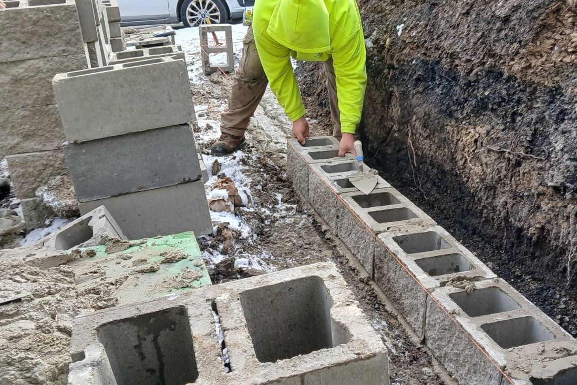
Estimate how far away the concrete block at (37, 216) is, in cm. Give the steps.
Endpoints: (33, 197), (41, 227)
Real size: about 21.6 cm
Size in the image = sqrt((41 - 33)^2 + (227 - 197)^2) = 31 px
Focal length: about 580 px
Depth = focal length * real size / size in the image = 580 * 21.6 / 31 = 404.1 cm
